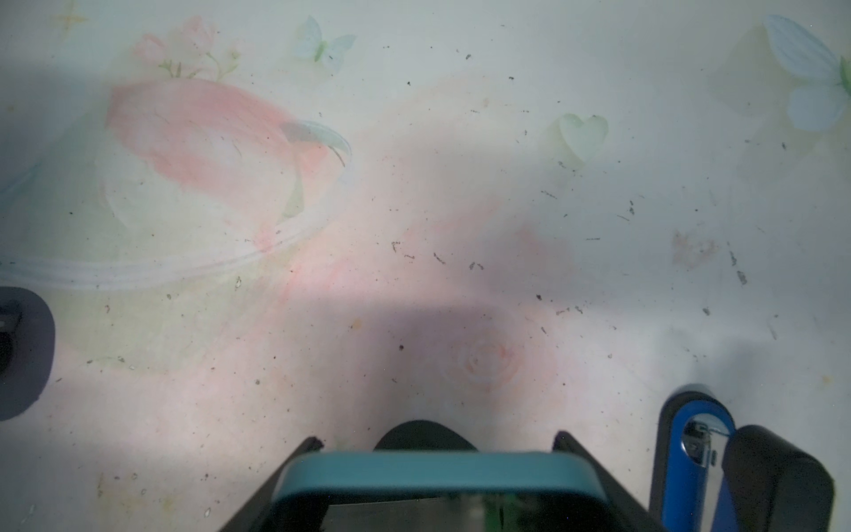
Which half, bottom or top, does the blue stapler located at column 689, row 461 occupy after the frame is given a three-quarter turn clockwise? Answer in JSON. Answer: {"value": "top"}
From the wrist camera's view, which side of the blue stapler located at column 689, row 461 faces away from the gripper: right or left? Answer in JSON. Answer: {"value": "right"}
